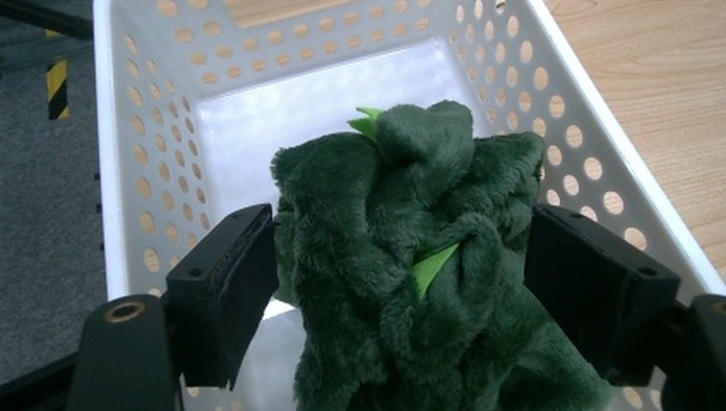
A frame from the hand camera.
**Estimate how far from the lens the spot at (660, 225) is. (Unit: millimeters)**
About 114 mm

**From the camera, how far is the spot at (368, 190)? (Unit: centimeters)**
About 11.6 cm

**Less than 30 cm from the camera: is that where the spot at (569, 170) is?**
Yes

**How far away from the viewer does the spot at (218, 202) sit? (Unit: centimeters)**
About 19.5 cm

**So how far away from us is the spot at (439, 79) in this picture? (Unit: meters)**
About 0.218 m

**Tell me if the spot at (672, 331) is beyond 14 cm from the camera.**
No

